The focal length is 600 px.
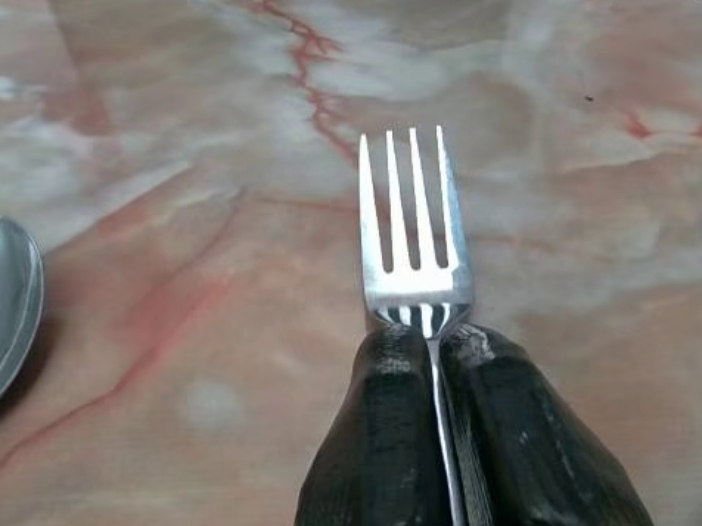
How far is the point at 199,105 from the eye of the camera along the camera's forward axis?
22.4cm

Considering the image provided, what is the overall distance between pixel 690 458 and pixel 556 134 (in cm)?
11.7

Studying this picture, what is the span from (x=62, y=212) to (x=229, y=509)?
11.4cm

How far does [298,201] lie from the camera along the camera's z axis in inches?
6.73

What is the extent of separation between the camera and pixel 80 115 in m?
0.226

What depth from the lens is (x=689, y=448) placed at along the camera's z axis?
107 millimetres

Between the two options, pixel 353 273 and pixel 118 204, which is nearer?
pixel 353 273

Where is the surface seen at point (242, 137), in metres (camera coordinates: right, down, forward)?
(-0.037, -0.043, 0.204)

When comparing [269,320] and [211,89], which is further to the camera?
[211,89]

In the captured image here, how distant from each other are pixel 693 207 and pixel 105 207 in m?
0.168

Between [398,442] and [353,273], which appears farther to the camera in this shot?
[353,273]

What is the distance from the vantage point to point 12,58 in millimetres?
275

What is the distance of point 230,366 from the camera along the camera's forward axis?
0.419ft

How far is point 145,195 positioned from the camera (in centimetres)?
18.2

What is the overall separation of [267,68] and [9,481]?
0.183 m

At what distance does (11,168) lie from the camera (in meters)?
0.200

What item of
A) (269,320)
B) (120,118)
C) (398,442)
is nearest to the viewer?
(398,442)

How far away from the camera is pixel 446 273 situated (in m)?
0.142

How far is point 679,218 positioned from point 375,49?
0.147 meters

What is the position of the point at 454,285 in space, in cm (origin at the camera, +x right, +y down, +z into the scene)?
(2.4, 0.5, 13.9)

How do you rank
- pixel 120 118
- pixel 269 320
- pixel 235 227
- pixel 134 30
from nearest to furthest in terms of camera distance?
pixel 269 320
pixel 235 227
pixel 120 118
pixel 134 30

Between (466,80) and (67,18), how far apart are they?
213 millimetres

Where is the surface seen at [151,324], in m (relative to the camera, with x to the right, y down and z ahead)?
(-0.046, 0.014, 0.139)
